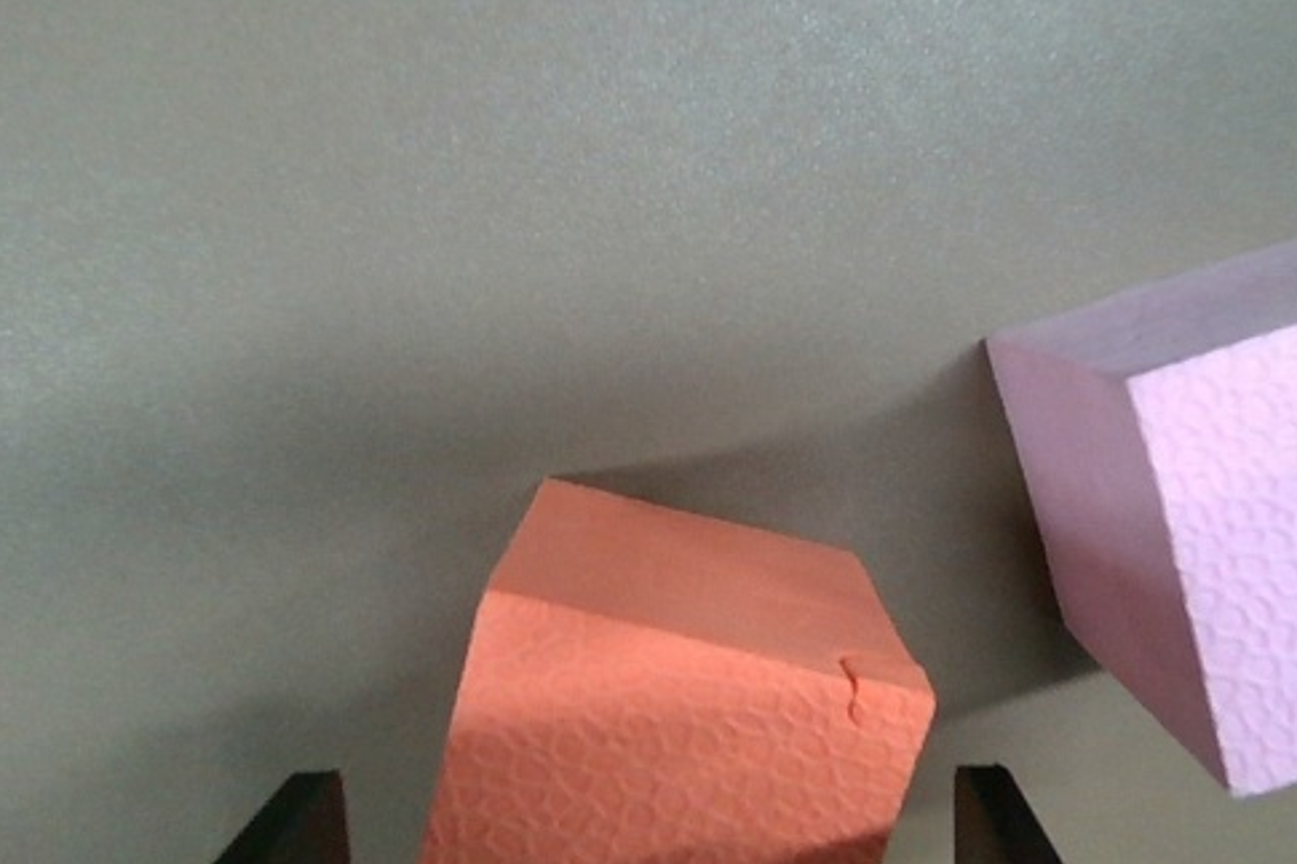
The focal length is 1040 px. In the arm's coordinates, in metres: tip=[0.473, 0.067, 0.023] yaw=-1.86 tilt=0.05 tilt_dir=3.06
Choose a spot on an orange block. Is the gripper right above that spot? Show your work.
Orange block: pixel (693, 712)
Where the gripper would land: (651, 784)
Offset right in the picture ~ 0.008 m
Offset up in the picture ~ 0.027 m
Picture right, in the arm's axes = (cos(yaw), sin(yaw)) = (cos(-1.86), sin(-1.86)) = (-0.285, -0.958)
Picture up, in the arm's axes = (-sin(yaw), cos(yaw)) = (0.958, -0.285)
Move = offset right * picture right + offset up * picture up = 0.008 * (-0.285, -0.958) + 0.027 * (0.958, -0.285) = (0.024, -0.015) m
New position = tip + move = (0.473, 0.067) + (0.024, -0.015) = (0.497, 0.052) m
Length of the move = sqrt(0.024**2 + (-0.015)**2) = 0.028 m
Lined up (within 0.02 m)? 0.028 >= 0.02, so no
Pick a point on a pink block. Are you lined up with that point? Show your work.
Pink block: pixel (1292, 450)
Where the gripper would land: (651, 784)
Offset right in the picture ~ 0.082 m
Offset up in the picture ~ 0.059 m
Picture right, in the arm's axes = (cos(yaw), sin(yaw)) = (cos(-1.86), sin(-1.86)) = (-0.285, -0.958)
Picture up, in the arm's axes = (-sin(yaw), cos(yaw)) = (0.958, -0.285)
Move = offset right * picture right + offset up * picture up = 0.082 * (-0.285, -0.958) + 0.059 * (0.958, -0.285) = (0.033, -0.095) m
New position = tip + move = (0.473, 0.067) + (0.033, -0.095) = (0.506, -0.028) m
Length of the move = sqrt(0.033**2 + (-0.095)**2) = 0.101 m
Lined up (within 0.02 m)? 0.101 >= 0.02, so no
